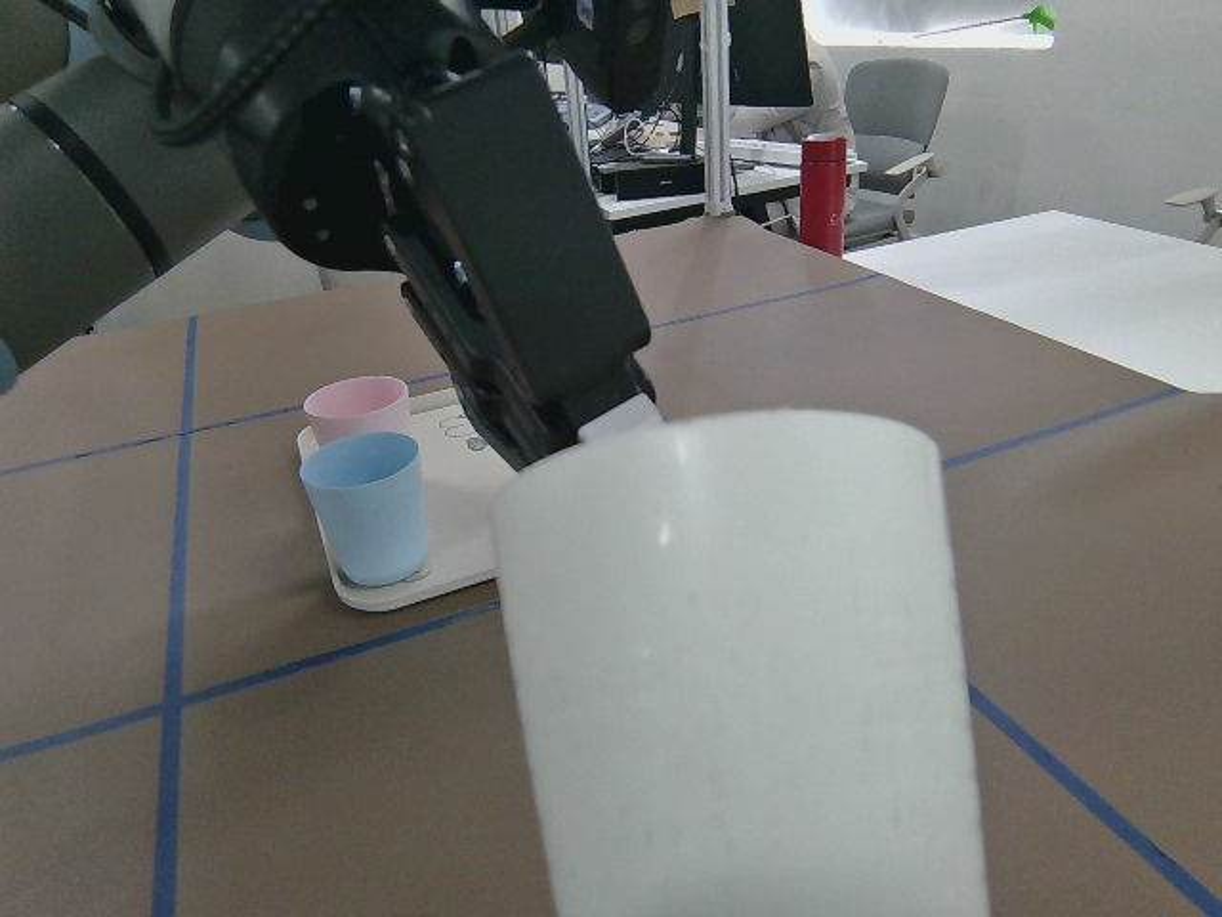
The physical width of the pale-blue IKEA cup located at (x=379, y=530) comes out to 2.7 inches.
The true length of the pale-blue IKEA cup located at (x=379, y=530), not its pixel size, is 4.1 inches.
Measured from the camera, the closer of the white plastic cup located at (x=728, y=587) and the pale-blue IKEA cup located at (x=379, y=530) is the white plastic cup.
